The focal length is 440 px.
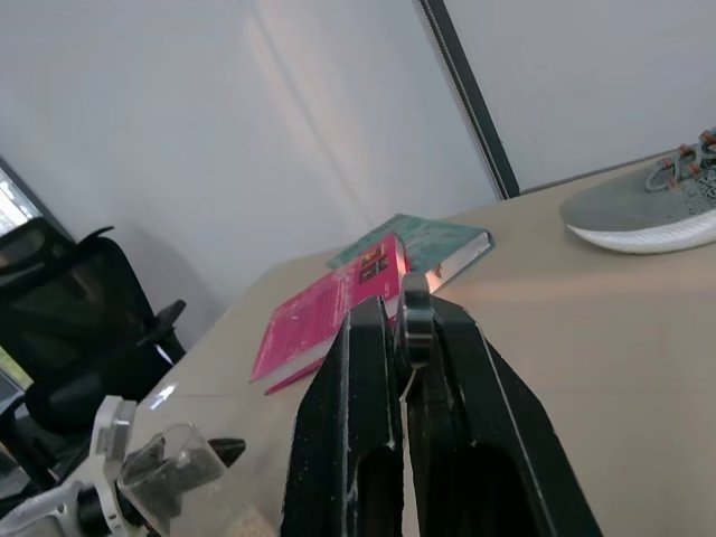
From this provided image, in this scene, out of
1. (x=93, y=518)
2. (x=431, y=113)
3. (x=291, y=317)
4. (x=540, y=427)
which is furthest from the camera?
(x=431, y=113)

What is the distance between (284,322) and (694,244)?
47.6cm

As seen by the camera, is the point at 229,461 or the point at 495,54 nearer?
the point at 229,461

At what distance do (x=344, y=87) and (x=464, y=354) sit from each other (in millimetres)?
878

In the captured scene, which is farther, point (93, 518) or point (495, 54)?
point (495, 54)

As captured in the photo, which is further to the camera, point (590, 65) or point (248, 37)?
point (248, 37)

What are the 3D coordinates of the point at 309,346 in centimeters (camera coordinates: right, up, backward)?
(-5.1, -9.1, -53.1)

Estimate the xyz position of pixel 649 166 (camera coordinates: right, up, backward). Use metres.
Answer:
(0.298, 0.104, -0.438)

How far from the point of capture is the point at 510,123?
77.2 centimetres

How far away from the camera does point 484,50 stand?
72.9 cm

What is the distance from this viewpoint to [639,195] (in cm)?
41.9

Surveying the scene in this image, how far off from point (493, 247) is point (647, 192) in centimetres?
18.7

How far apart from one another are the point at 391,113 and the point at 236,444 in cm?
67.0

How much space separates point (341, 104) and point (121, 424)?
2.332 ft

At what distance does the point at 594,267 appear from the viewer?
1.436 feet

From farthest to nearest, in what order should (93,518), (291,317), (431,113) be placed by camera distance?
(431,113), (291,317), (93,518)

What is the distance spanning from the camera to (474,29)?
718 mm

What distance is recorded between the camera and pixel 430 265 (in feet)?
1.817

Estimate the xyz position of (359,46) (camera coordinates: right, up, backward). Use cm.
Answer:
(1.4, 41.3, -81.1)

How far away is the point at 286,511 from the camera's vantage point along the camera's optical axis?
5.3 cm

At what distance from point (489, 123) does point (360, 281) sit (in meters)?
0.430

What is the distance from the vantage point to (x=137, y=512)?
36.9cm

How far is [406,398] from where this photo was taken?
0.076 m
